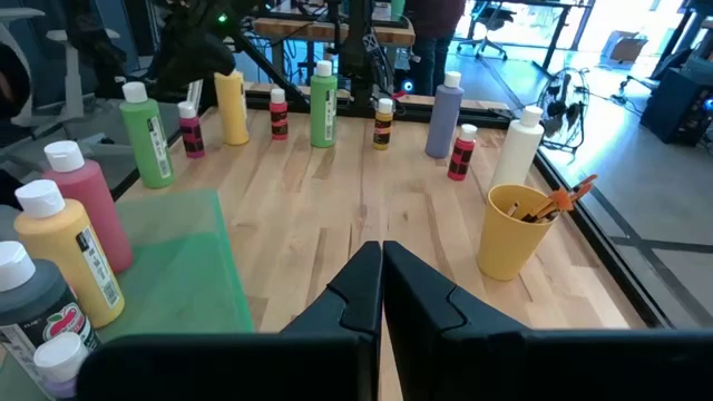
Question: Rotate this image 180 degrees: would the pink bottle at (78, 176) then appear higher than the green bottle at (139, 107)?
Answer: yes

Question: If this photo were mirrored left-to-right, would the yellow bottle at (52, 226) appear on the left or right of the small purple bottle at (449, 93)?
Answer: right

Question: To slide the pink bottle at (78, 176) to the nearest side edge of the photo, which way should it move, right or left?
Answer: left

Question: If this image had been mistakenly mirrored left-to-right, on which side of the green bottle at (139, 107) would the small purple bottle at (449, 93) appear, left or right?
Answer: left

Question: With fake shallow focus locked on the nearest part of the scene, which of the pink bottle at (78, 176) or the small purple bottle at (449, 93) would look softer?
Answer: the small purple bottle

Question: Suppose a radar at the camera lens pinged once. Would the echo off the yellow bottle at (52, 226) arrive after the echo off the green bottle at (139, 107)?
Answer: no

